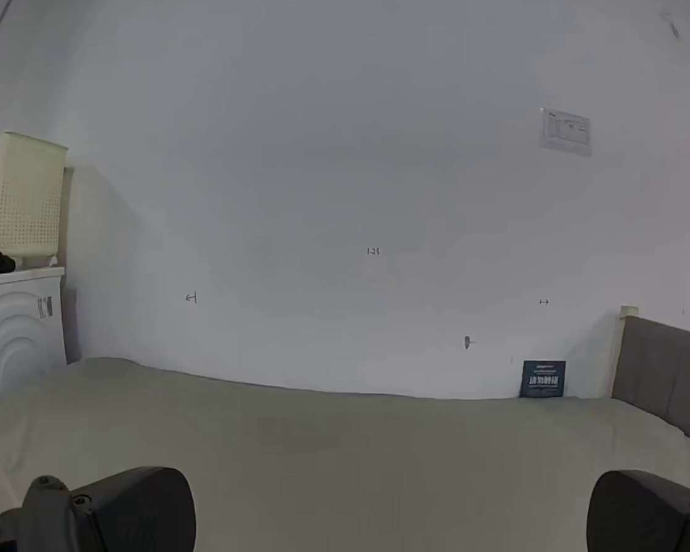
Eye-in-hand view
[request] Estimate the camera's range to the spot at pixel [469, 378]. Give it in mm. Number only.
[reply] 1125
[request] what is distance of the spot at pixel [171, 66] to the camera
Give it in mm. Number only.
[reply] 1197
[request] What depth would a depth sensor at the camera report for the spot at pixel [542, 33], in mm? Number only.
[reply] 1031
